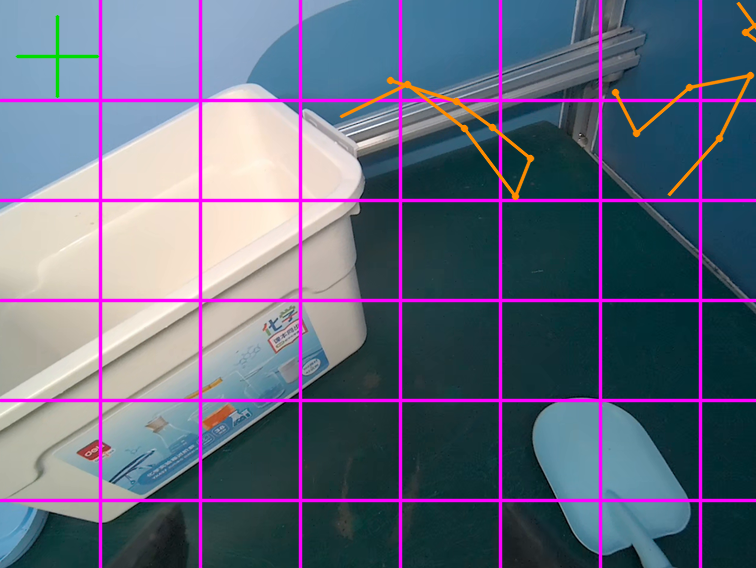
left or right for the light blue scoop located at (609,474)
right

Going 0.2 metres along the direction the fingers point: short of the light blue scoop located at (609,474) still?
no

